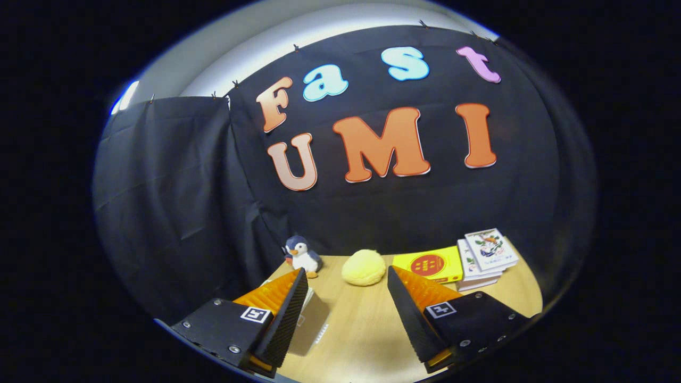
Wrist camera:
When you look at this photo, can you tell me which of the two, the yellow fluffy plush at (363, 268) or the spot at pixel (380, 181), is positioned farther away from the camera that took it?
the spot at pixel (380, 181)
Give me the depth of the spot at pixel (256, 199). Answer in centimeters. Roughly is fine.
about 101 centimeters
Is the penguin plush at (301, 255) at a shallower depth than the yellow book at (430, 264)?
no
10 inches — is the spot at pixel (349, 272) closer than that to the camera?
no
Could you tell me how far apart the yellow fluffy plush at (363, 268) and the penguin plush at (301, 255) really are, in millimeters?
about 280 millimeters
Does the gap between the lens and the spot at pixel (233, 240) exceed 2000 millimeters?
no
